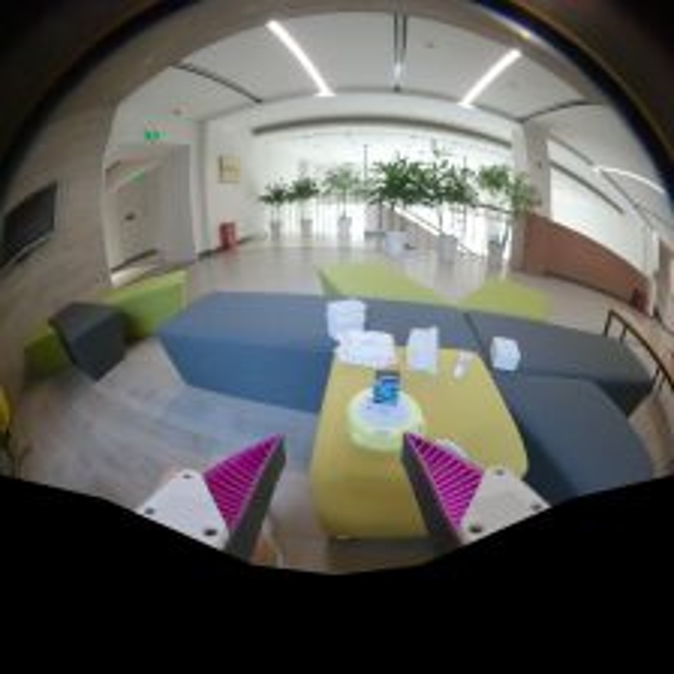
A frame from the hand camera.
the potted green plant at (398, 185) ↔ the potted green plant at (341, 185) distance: 246 cm
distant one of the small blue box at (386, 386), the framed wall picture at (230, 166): the framed wall picture
